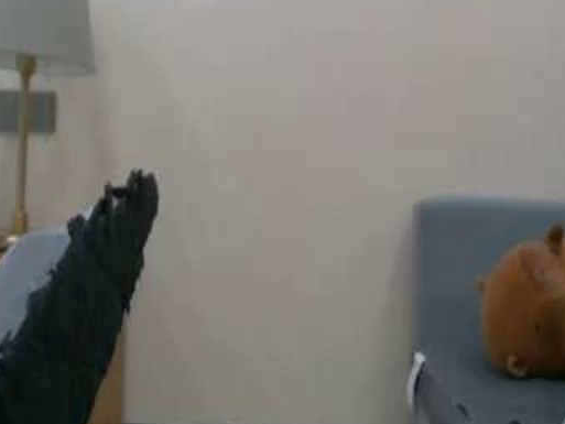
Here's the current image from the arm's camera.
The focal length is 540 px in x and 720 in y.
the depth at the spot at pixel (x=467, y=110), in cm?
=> Approx. 154.1 centimeters
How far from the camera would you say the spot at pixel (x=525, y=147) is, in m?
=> Approx. 1.526 meters
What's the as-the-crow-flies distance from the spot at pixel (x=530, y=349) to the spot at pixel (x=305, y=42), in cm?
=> Approx. 90.3 centimeters
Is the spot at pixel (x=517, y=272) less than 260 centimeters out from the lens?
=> Yes
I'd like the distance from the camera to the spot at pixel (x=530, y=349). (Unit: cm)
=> Approx. 103.9 centimeters
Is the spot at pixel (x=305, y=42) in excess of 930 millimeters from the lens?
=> Yes
